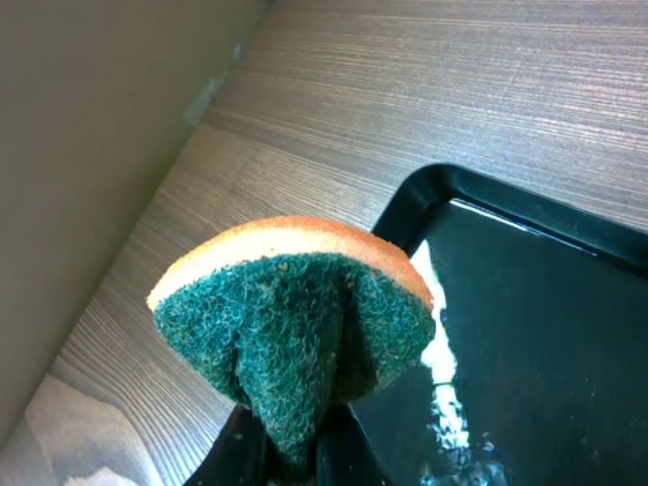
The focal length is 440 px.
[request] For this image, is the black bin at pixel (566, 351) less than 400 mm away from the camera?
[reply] Yes
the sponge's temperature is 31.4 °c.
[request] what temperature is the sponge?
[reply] the sponge is at 31.4 °c.
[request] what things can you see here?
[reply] a green and orange sponge, a black tray, gripper fingers, a wood-grain surface
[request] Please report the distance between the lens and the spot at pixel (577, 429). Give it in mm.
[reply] 226 mm
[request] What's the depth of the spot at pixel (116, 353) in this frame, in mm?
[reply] 406 mm
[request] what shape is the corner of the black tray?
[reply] the tray's corner is rounded.
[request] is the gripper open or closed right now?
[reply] it's closed around something, pinching it between its fingers.
